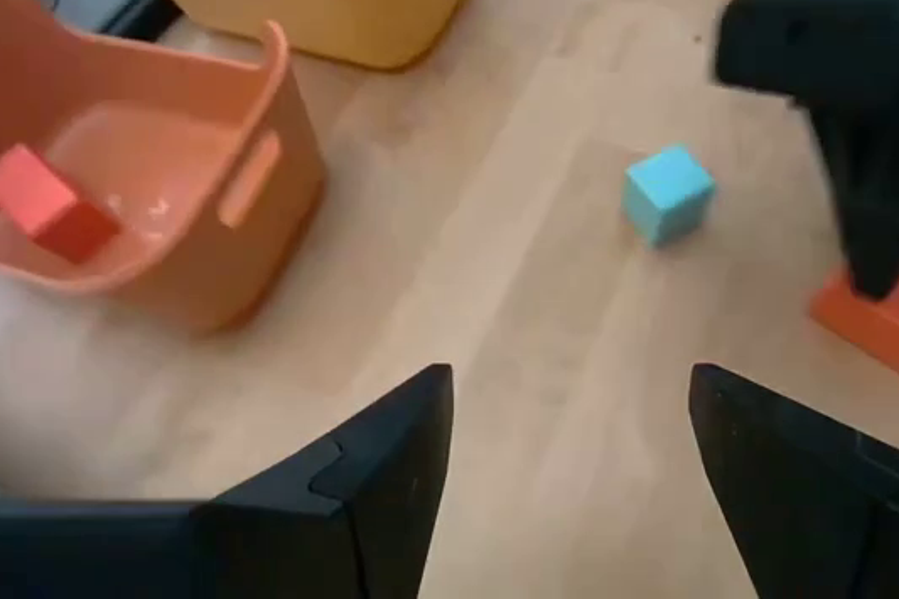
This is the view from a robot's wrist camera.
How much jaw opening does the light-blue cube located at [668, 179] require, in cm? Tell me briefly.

Approximately 4.1 centimetres.

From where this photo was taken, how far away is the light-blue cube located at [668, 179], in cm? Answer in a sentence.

Its depth is about 24.9 centimetres.

